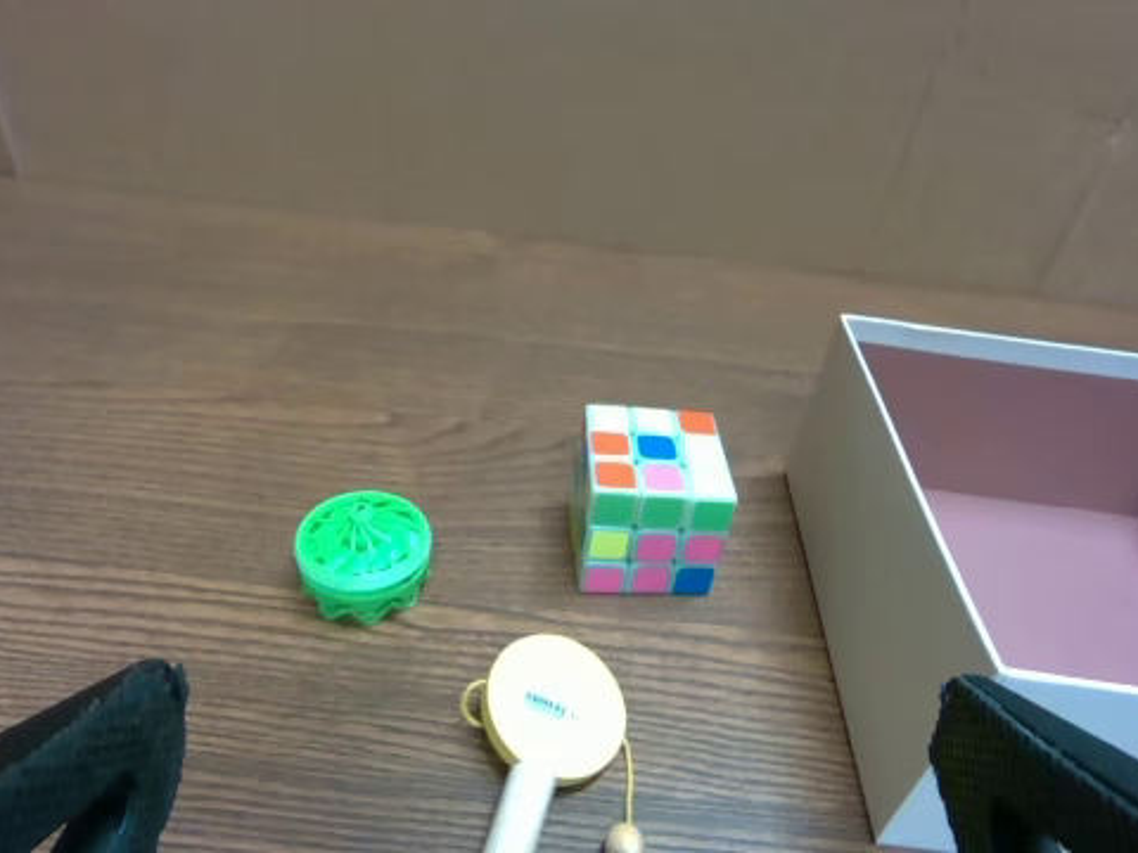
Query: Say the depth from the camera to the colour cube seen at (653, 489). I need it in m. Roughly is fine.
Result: 0.29 m
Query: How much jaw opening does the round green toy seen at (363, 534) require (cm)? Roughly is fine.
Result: 5 cm
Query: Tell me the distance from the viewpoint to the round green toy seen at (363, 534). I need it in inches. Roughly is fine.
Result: 12 in
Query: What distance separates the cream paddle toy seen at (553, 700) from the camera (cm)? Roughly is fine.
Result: 26 cm
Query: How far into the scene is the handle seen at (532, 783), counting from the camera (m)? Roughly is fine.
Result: 0.24 m
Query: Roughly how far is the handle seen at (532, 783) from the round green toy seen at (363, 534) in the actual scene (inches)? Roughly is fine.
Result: 5 in
